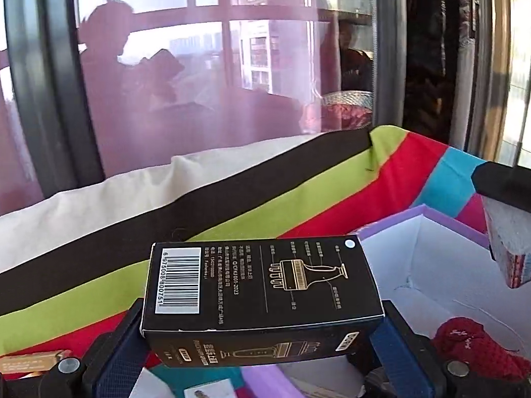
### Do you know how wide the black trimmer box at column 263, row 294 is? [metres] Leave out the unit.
0.048

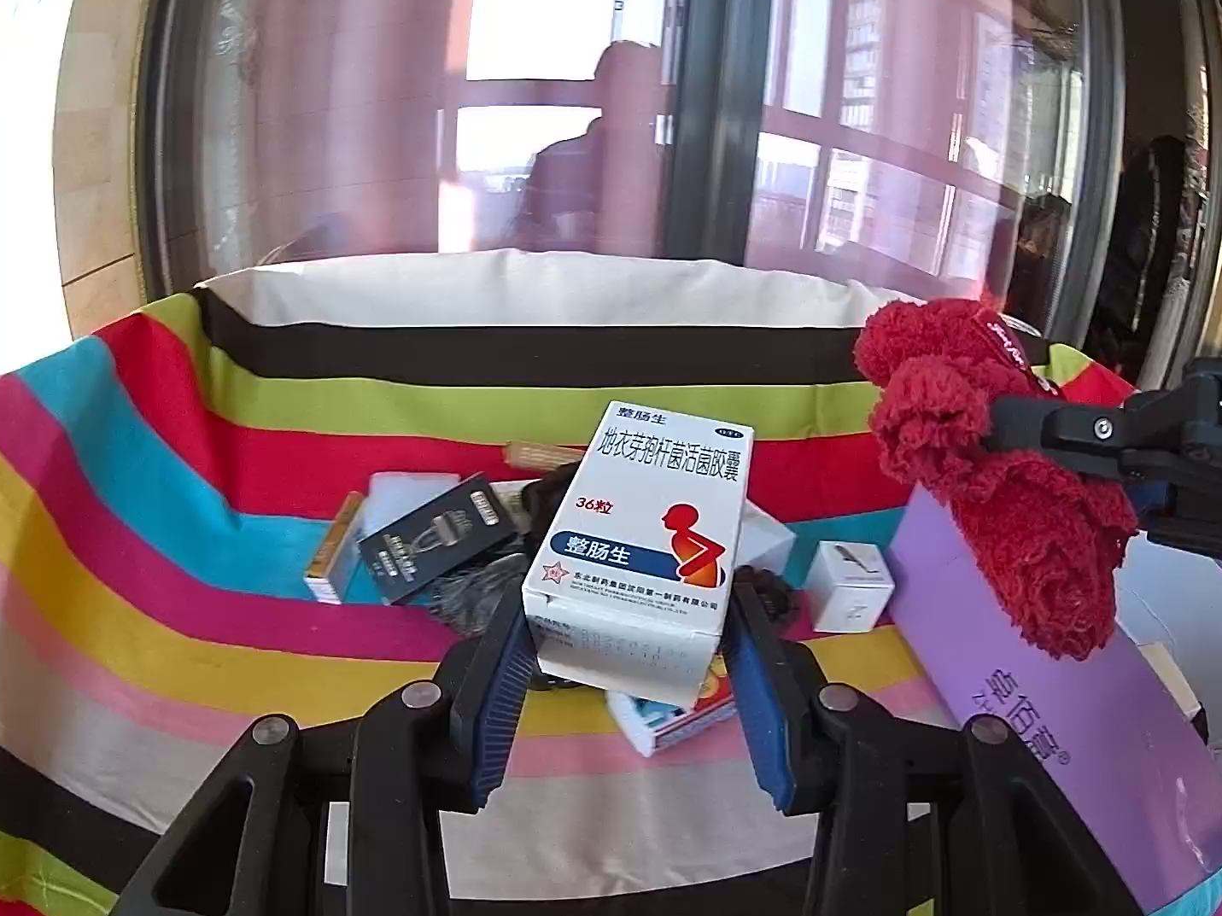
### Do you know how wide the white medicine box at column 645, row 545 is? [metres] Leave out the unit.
0.040

